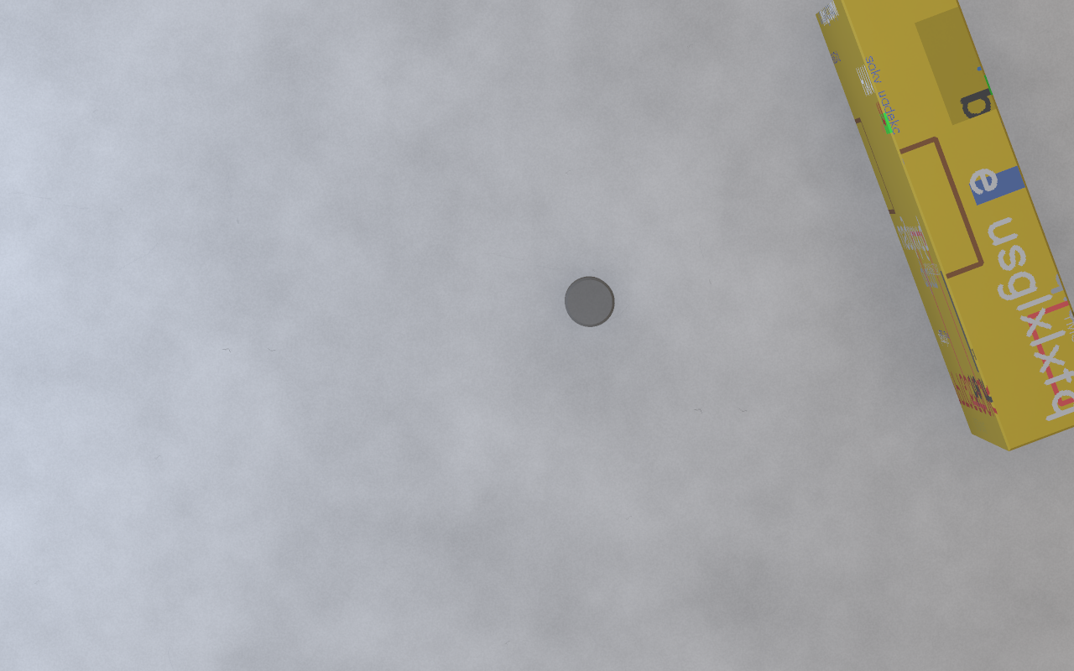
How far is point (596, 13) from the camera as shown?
119.9 centimetres

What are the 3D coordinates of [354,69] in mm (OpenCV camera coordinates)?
(-72, -105, 1200)

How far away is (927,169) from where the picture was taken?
1.10 m

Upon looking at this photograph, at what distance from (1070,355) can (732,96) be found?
0.18m

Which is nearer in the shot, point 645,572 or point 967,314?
point 967,314

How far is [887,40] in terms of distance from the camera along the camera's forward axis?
3.614ft

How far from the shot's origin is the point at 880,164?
1.17m

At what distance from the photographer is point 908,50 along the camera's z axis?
1.10m

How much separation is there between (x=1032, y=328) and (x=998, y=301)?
0.02m

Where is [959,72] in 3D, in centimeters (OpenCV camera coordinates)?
(15.2, -9.5, 110.2)

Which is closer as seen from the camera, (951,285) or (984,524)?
(951,285)

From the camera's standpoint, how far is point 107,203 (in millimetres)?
1202

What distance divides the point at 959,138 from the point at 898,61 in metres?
0.04

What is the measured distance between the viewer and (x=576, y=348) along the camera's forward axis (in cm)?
120.4

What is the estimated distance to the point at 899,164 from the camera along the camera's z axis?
1113mm

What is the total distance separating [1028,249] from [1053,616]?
0.18 metres

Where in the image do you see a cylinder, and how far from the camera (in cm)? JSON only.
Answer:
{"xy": [589, 301], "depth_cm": 117.7}
